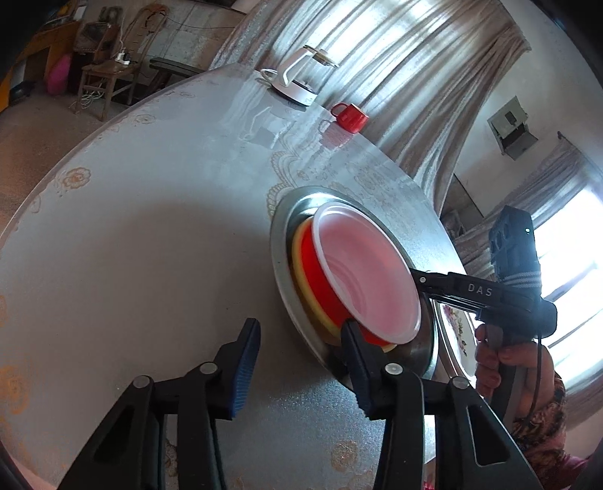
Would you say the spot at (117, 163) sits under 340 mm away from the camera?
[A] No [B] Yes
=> B
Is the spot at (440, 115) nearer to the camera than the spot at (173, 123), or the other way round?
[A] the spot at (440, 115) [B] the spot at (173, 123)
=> B
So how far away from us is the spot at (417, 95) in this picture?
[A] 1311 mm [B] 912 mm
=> A
